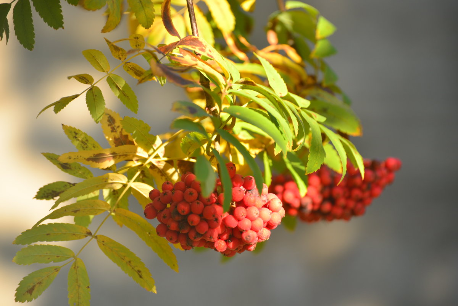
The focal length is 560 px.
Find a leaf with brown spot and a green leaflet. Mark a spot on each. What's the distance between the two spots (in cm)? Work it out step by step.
Leaf with brown spot: at (105, 156), depth ≈ 35.5 cm
Green leaflet: at (52, 233), depth ≈ 34.5 cm
Gap across the image ≈ 5.7 cm
Depth gap = 35.5 - 34.5 = 1.0 cm
Distance = √(gap across the image² + depth gap²) = √(5.7² + 1.0²) = 5.8 cm
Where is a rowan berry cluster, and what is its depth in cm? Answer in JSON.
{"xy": [210, 214], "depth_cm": 32.0}
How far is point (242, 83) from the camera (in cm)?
34.8
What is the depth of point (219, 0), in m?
0.464
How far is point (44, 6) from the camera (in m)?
0.356
